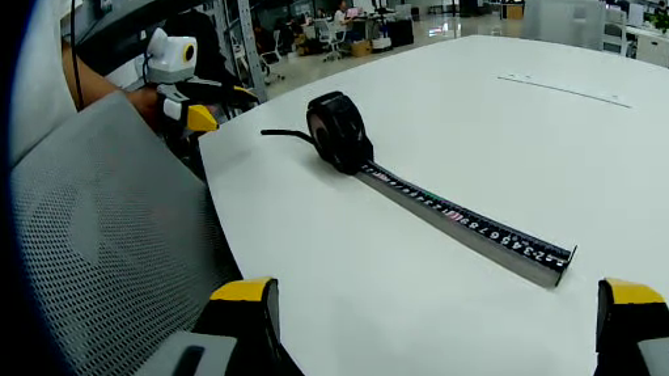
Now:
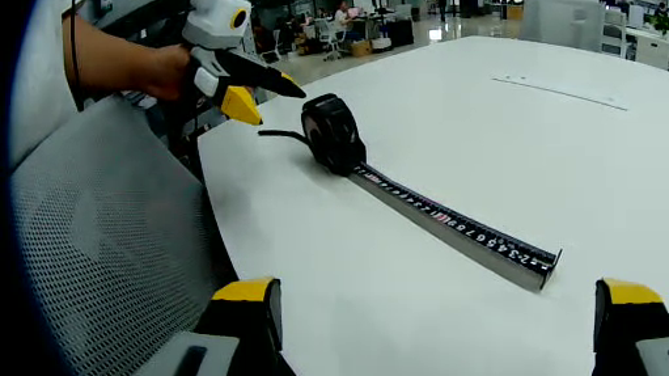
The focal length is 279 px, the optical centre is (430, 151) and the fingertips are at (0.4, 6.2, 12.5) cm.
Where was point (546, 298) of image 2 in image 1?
[559, 295]
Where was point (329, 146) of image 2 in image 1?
[335, 144]
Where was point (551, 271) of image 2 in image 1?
[566, 268]
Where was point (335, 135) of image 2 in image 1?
[342, 133]
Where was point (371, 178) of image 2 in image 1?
[379, 177]
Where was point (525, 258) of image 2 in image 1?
[540, 255]
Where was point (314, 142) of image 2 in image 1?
[320, 140]
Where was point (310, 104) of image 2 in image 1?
[316, 102]
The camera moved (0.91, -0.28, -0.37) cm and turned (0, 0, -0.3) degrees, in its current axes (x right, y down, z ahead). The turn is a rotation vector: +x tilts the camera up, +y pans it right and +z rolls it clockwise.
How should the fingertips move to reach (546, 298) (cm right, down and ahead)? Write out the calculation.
In image 1: (559, 295)
Lens distortion: too large to triangulate
Depth by eye: about 16.8 cm
Right of the camera: about 8.4 cm
Down from the camera: about 10.5 cm
Offset = (right, down, depth) - fingertips = (8.4, 10.5, 16.8) - (0.4, 6.2, 12.5) = (8.0, 4.3, 4.3) cm
Between the fingers? no
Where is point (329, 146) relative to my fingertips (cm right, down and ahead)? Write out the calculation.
In image 1: (335, 144)
Lens distortion: small
Without the rotation = (335, 144) rotated by (0, 0, 0.3) degrees = (335, 144)
Parallax in x = 335 - 329 = 6 px, too small to triangulate
Depth by eye: about 30.1 cm
Right of the camera: about -11.5 cm
Down from the camera: about -0.6 cm
Offset = (right, down, depth) - fingertips = (-11.5, -0.6, 30.1) - (0.4, 6.2, 12.5) = (-11.9, -6.8, 17.6) cm
Between the fingers? no
